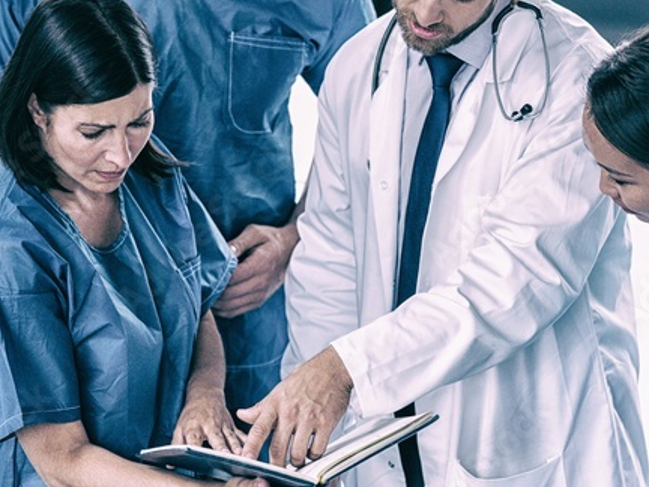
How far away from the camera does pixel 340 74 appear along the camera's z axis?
100 inches

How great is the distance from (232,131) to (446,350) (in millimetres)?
574

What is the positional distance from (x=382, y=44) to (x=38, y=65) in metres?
0.49

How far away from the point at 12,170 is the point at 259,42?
57 cm

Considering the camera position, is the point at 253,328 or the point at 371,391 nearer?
the point at 371,391

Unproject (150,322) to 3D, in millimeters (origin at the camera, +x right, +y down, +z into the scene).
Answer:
(-225, 102, 2416)

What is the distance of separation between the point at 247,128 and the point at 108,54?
520 mm

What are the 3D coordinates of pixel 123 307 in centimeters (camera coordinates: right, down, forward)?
(-25, 8, 237)

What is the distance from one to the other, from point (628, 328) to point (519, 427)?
20 cm

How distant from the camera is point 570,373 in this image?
8.21 ft

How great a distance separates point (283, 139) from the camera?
2832 mm

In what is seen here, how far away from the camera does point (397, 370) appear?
7.78 ft

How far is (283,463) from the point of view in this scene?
91.8 inches

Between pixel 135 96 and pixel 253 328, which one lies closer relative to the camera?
pixel 135 96

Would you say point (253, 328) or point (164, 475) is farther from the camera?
point (253, 328)

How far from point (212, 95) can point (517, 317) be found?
631mm

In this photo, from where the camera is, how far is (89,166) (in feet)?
7.61

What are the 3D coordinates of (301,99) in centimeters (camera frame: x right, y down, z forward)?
(-5, -32, 416)

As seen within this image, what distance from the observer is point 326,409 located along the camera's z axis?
7.75ft

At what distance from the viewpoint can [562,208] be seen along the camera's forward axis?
7.83 ft

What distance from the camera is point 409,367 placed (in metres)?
2.37
